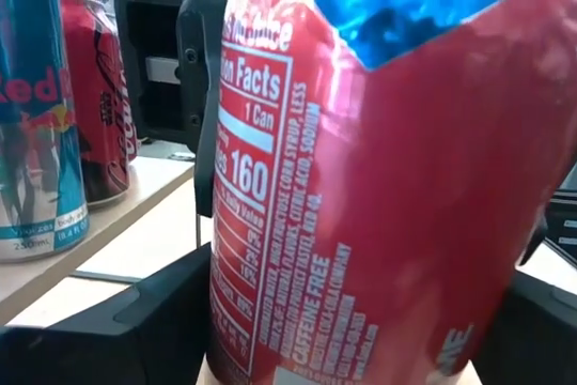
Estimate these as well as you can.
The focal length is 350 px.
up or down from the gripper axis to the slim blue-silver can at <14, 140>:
Up.
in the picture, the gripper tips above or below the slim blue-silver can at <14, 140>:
Below.
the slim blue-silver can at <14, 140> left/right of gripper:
Left.
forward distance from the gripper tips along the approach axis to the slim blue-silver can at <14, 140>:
45 millimeters.
